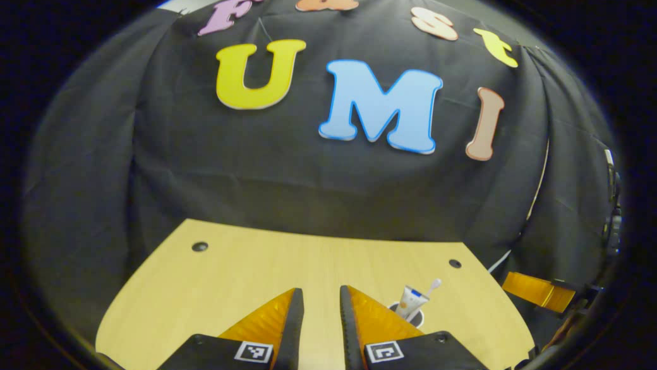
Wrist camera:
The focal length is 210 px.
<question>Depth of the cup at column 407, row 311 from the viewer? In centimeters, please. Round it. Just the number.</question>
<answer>26</answer>
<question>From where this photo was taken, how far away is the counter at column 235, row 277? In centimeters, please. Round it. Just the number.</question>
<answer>48</answer>
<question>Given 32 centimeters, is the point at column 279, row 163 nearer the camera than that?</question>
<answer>no</answer>
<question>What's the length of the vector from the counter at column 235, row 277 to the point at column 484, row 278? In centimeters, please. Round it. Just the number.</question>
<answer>91</answer>
